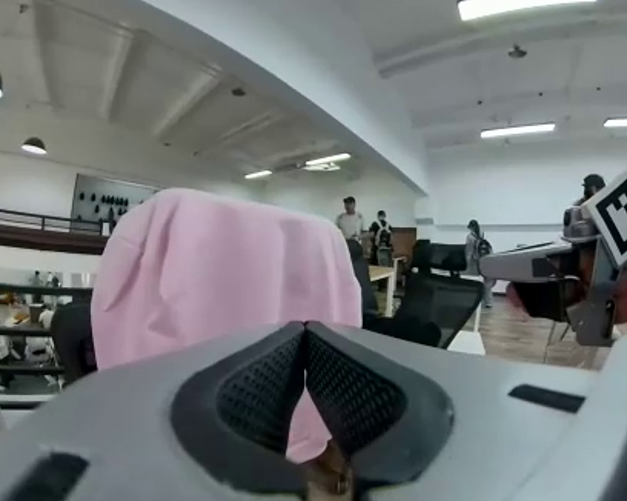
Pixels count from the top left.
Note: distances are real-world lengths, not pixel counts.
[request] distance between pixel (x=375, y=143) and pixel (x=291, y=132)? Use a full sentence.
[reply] The straight-line distance between pixel (x=375, y=143) and pixel (x=291, y=132) is 3.12 m.
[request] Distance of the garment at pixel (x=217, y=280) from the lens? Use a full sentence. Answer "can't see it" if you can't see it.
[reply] The camera is separated from the garment at pixel (x=217, y=280) by 0.23 m.
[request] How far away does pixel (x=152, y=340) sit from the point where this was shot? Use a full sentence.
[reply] Relative to the camera, pixel (x=152, y=340) sits at a depth of 0.20 m.
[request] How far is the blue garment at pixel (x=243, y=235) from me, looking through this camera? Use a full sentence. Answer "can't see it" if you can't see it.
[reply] can't see it
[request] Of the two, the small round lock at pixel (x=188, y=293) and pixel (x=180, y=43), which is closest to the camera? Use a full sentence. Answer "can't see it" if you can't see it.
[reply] can't see it
